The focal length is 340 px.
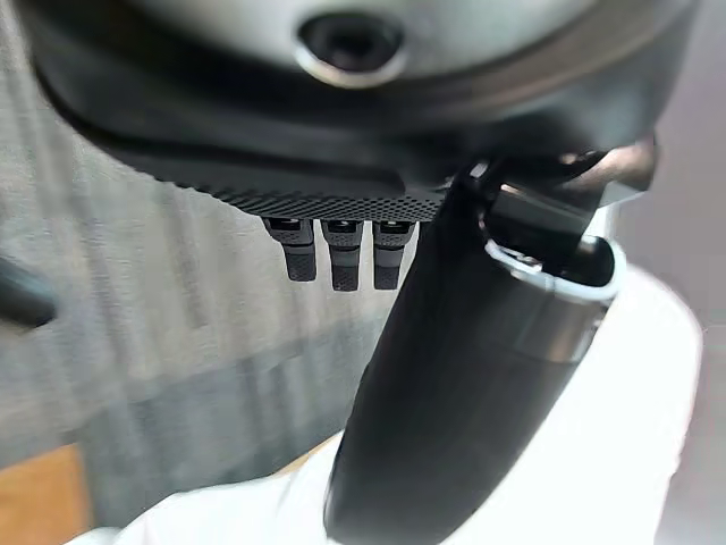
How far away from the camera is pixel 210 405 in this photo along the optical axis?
650 millimetres

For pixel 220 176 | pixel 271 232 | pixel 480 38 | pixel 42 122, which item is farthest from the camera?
pixel 42 122

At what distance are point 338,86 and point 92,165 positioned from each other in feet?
1.99

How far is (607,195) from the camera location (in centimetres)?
6.2

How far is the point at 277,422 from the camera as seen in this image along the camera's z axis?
2.486 feet

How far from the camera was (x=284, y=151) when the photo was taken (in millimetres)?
55

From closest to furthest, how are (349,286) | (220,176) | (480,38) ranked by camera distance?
1. (480,38)
2. (220,176)
3. (349,286)

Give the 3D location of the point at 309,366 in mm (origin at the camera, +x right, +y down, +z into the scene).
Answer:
(-161, 184, 793)

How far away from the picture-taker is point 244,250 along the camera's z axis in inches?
25.50

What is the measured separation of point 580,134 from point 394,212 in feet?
0.16

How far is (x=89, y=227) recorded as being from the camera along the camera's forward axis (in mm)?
493

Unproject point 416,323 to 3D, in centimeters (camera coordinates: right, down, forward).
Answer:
(0.7, 0.7, 6.5)

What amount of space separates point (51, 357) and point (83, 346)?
0.04 m

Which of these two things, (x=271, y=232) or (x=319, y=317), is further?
(x=319, y=317)

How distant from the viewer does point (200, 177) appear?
0.210 ft

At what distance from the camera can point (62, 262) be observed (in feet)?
1.57

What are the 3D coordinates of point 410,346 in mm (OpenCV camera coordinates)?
(6, 12, 66)

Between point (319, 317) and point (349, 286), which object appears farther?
point (319, 317)

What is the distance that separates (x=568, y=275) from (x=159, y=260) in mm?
629

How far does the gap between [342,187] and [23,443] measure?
67.9 cm

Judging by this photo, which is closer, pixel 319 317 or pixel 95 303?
pixel 95 303

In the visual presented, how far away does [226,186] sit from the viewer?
6.8 cm

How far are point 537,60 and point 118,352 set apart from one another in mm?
666
